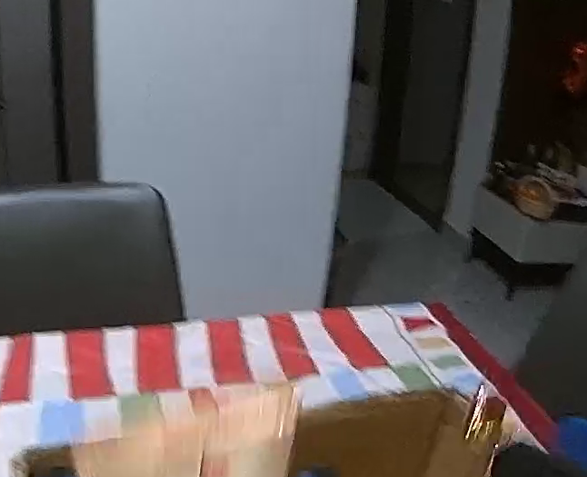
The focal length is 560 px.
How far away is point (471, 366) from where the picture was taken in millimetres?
572

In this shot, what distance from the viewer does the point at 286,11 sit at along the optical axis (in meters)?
1.218

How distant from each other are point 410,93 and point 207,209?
229.0 centimetres

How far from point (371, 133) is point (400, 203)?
1.841ft

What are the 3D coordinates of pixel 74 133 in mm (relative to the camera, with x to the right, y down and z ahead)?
(-477, -250, 1176)

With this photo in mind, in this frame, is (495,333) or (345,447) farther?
(495,333)

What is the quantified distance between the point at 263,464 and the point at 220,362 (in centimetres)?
42.4

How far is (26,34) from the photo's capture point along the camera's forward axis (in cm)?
118.9

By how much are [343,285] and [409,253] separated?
1.717ft

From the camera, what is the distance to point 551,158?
2481 mm

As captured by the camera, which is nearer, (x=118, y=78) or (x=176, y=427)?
(x=176, y=427)

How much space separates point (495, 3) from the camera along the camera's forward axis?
2.306 m

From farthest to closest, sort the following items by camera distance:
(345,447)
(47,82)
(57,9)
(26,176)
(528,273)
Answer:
(528,273)
(26,176)
(47,82)
(57,9)
(345,447)

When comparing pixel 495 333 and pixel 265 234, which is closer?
pixel 265 234

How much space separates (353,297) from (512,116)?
1145mm

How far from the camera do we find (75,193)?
649 millimetres

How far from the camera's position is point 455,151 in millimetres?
2757

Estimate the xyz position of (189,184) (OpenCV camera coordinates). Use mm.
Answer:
(-243, -130, 1315)

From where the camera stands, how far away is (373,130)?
11.742ft

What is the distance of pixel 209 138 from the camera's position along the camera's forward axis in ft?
4.222

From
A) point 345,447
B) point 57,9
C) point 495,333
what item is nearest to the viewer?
point 345,447

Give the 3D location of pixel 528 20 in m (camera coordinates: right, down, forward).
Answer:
(1.071, -0.996, 2.217)

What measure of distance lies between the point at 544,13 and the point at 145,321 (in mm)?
2349
